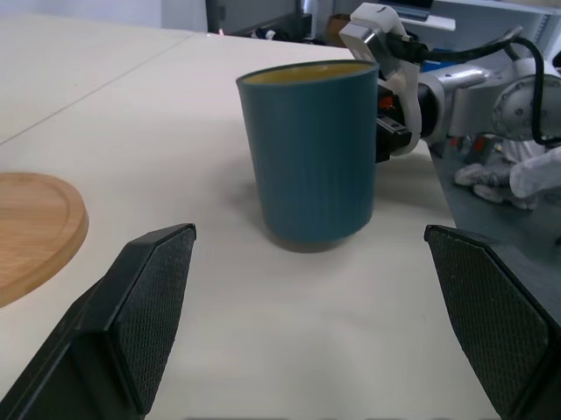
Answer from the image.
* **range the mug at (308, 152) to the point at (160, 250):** 120 mm.
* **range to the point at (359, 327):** 178 mm.
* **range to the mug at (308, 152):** 182 mm.
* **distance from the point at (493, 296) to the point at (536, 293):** 9 mm.
